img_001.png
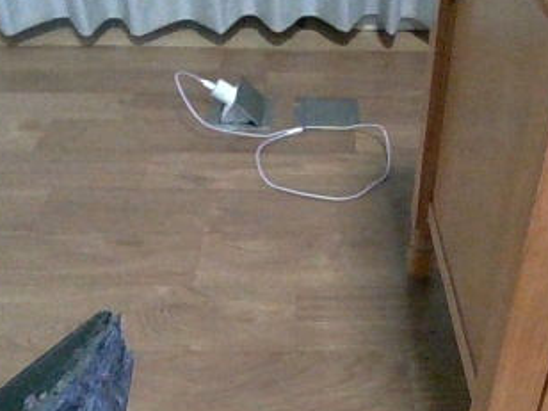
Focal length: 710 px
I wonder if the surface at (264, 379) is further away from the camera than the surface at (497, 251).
yes

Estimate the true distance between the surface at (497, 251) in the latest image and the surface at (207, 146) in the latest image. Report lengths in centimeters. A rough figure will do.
roughly 79cm

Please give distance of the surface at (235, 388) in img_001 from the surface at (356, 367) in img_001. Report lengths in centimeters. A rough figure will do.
roughly 14cm

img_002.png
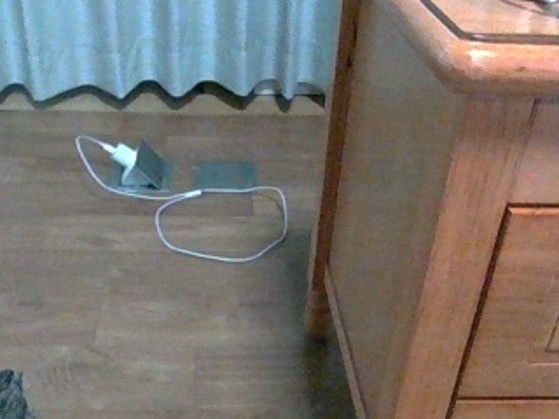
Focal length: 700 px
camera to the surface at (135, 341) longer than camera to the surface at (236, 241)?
no

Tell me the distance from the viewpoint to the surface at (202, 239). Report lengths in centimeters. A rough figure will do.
roughly 115cm

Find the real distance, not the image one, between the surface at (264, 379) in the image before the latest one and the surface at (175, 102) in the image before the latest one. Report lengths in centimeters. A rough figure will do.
roughly 73cm

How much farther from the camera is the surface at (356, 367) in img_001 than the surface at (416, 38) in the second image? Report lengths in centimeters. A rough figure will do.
44cm

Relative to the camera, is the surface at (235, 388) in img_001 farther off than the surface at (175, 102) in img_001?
no

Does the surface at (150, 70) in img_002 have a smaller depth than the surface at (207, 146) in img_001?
no

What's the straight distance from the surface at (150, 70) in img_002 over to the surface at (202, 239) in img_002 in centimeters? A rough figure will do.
roughly 59cm

